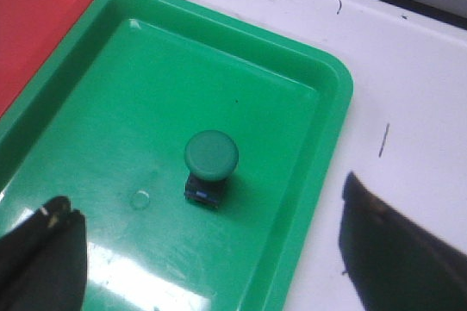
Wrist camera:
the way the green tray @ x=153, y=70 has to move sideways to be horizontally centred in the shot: right.
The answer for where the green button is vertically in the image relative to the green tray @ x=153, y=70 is down.
